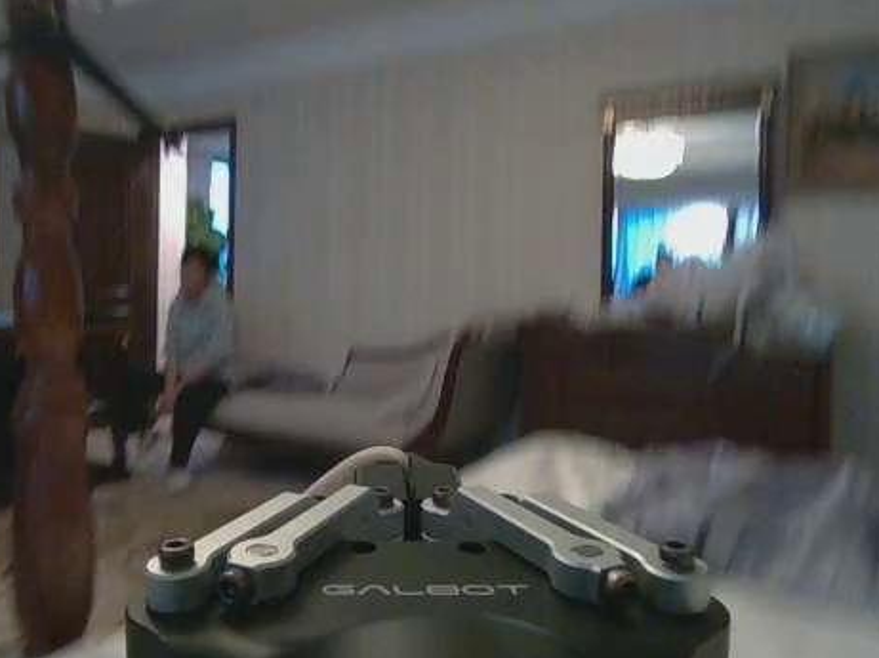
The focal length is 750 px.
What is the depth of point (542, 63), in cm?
369.2
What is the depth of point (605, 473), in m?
1.47
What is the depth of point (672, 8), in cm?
335.4
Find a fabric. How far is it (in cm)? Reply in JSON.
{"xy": [201, 342], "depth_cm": 395.8}
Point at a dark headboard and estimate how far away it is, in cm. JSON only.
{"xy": [632, 386], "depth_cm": 297.8}
